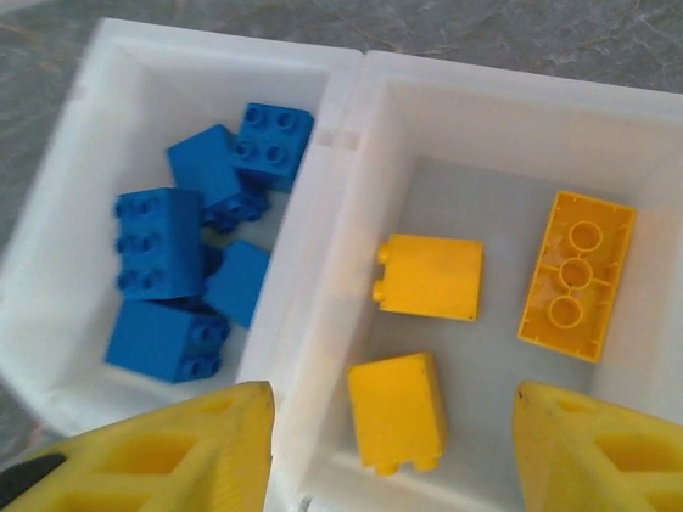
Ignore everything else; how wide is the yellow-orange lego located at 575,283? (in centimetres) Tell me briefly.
It's about 3.2 centimeters across.
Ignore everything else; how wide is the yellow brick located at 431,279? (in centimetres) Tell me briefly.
It's about 3.9 centimeters across.
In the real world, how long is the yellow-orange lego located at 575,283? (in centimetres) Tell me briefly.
Estimated 6.4 centimeters.
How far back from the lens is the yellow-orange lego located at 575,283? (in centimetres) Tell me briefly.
Depth: 19.0 centimeters.
